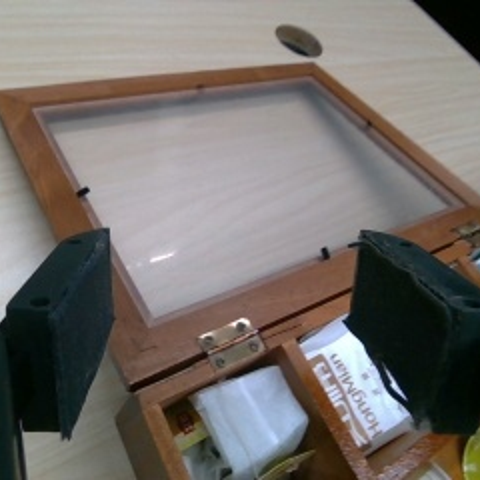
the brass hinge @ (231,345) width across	1.5cm
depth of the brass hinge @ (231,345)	16.9cm
